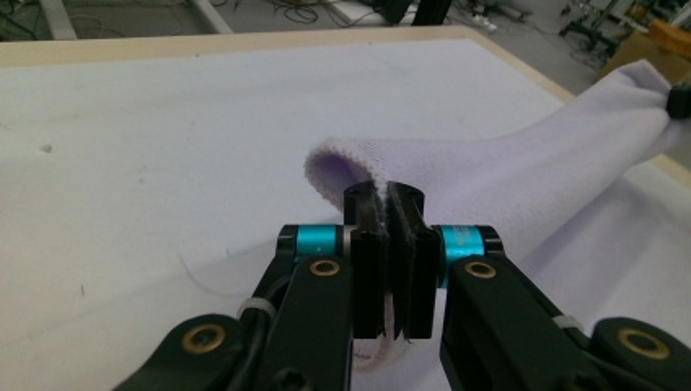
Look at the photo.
Question: Which one is farther, camera-wise: point x=233, y=372 or point x=543, y=61?
Answer: Point x=543, y=61.

Question: How far away does point x=387, y=119 sit from the point where this was shot?
Answer: 12.5 inches.

Question: Can you tell how far point x=303, y=62 is from the camera?
Answer: 13.8 inches.

Question: Say the depth of point x=46, y=106.
Answer: 9.1 inches.

